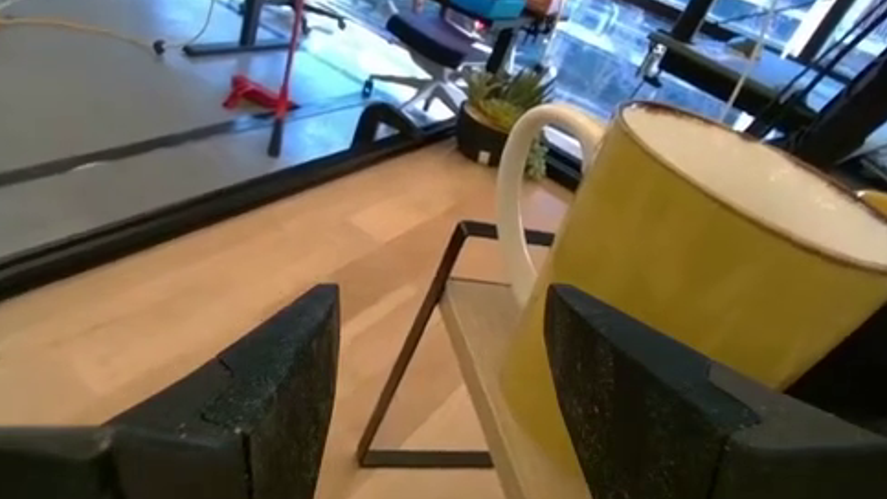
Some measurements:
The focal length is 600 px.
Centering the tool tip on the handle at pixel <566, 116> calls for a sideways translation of 0.05 meters to the right.
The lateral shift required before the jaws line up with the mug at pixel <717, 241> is 0.07 meters to the right.
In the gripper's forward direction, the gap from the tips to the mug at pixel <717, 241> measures 0.04 meters.
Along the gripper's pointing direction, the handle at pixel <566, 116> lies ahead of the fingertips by 0.11 meters.
